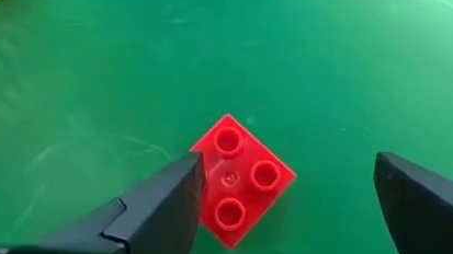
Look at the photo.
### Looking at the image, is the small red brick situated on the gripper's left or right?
left

